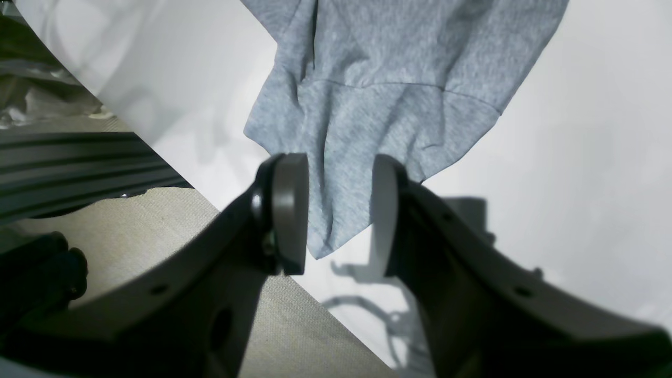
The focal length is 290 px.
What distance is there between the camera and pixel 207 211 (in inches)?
40.23

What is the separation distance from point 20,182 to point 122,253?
3.538 ft

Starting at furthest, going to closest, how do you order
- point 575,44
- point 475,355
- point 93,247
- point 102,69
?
point 93,247 → point 102,69 → point 575,44 → point 475,355

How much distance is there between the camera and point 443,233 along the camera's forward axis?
7.5cm

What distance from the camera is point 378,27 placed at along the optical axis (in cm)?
23.1

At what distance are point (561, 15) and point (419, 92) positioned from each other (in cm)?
10.6

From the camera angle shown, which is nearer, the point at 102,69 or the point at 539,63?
the point at 539,63

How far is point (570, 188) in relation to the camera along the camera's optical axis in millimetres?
216

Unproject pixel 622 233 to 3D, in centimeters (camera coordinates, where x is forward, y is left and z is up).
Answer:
(21.4, -21.5, -3.3)

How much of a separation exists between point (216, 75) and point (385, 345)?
0.997 feet

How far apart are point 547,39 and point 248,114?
24.4 cm

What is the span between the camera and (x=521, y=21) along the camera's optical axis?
206 mm

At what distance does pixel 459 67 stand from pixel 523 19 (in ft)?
0.168

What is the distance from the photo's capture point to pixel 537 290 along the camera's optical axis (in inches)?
2.23

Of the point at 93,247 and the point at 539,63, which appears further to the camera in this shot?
the point at 93,247

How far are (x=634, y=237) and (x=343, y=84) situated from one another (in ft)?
0.838

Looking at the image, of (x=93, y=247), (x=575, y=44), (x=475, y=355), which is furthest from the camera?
(x=93, y=247)

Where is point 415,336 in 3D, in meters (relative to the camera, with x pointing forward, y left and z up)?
(0.269, -0.074, -0.137)

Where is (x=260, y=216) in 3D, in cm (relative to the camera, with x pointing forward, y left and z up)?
(9.0, 2.4, -0.8)

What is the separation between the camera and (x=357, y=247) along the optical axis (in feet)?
0.885

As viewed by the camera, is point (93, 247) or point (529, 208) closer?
point (529, 208)

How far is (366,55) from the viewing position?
0.241 metres

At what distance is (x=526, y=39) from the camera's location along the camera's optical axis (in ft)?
0.679
